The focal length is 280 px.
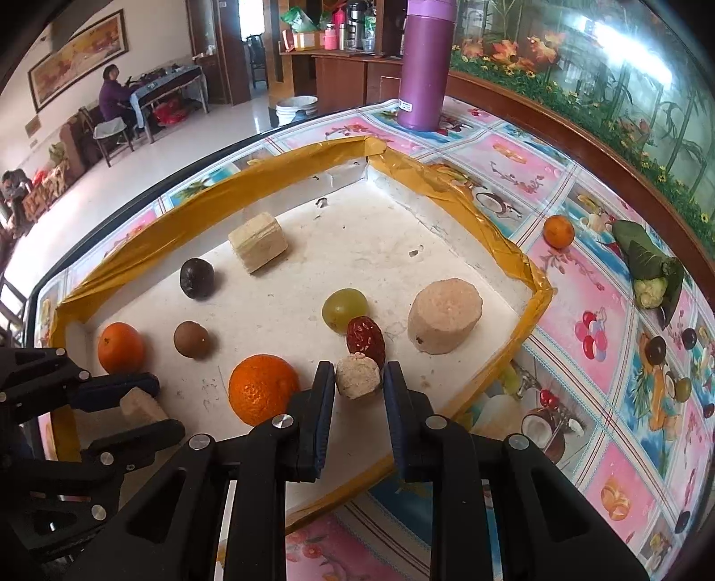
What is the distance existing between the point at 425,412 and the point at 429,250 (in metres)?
0.130

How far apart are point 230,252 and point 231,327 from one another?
0.063m

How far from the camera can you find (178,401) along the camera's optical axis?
5.04 inches

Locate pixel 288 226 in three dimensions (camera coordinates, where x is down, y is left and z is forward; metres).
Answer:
(-0.055, 0.051, 0.201)

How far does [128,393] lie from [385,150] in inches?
9.28

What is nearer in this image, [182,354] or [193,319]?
[182,354]

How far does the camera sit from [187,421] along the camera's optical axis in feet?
0.402

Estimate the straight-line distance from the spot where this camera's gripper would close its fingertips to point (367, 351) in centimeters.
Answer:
1.2

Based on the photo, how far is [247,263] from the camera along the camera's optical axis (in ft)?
0.534

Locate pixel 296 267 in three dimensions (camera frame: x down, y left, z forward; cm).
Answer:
(-2.0, 4.0, 18.1)

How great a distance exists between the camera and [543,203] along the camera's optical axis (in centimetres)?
24.7

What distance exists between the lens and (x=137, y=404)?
0.326 feet

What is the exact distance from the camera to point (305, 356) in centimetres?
14.8

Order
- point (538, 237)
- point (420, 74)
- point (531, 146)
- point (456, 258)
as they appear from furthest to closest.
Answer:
point (531, 146), point (420, 74), point (538, 237), point (456, 258)

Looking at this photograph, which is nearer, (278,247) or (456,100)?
(278,247)

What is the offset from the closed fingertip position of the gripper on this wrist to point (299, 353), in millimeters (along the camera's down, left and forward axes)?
(-6, 32, 20)

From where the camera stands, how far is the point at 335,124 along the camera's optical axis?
0.317m

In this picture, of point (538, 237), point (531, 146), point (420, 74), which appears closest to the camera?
point (538, 237)

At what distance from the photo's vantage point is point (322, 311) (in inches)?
5.88

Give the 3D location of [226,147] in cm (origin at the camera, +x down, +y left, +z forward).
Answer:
(-19.1, 16.4, 28.3)

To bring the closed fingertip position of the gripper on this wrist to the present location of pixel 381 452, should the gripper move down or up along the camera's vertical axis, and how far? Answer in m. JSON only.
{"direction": "down", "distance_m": 0.039}

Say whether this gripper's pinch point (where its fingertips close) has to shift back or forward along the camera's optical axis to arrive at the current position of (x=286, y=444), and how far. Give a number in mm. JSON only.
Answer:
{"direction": "back", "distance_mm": 58}

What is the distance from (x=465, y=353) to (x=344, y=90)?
60.94 inches

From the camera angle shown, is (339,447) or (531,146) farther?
(531,146)

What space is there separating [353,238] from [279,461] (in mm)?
159

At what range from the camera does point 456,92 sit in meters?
0.906

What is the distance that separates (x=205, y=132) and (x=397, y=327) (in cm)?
312.2
